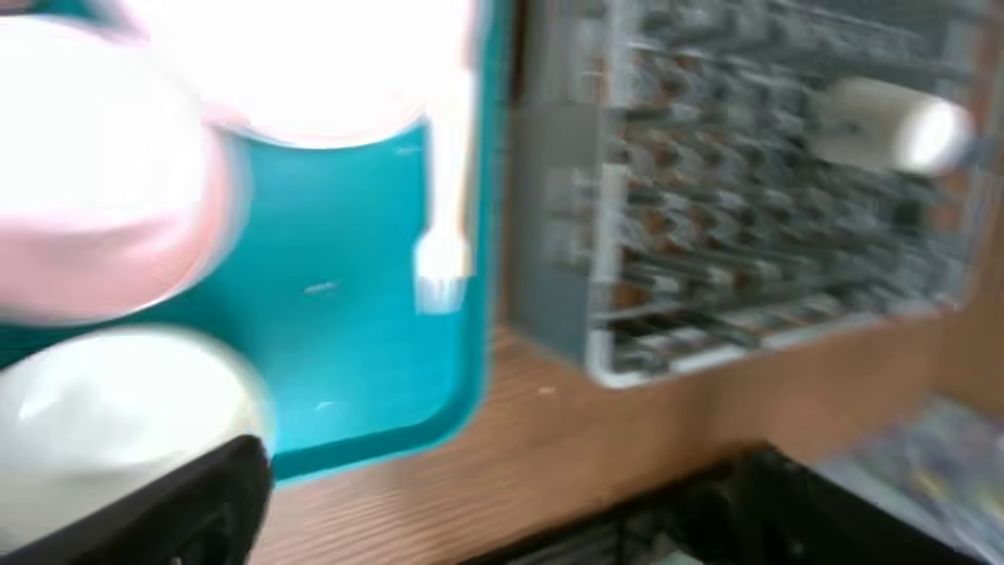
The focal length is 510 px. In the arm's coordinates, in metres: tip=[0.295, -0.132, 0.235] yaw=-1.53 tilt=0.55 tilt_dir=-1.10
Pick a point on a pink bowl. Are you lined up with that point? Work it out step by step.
Pink bowl: at (94, 204)
Going straight down, the gripper lands at: (303, 256)
Error right in the image ~ -0.094 m
Error up in the image ~ 0.034 m
Image right, in the arm's axes = (cos(yaw), sin(yaw)) = (cos(-1.53), sin(-1.53)) = (0.041, -0.999)
Image up, in the arm's axes = (-sin(yaw), cos(yaw)) = (0.999, 0.041)
Move = error right * image right + error up * image up = -0.094 * (0.041, -0.999) + 0.034 * (0.999, 0.041) = (0.030, 0.095) m
New position = tip + move = (0.295, -0.132) + (0.030, 0.095) = (0.325, -0.037) m
Distance to move = sqrt(0.030**2 + 0.095**2) = 0.100 m
Lined up (within 0.02 m)? 0.100 >= 0.02, so no
